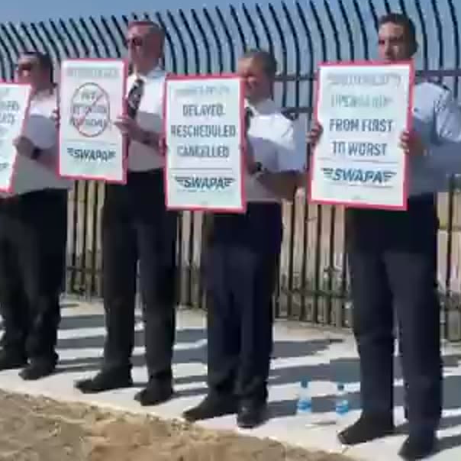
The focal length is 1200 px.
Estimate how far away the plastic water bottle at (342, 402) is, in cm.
648.4
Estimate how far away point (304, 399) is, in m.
6.572
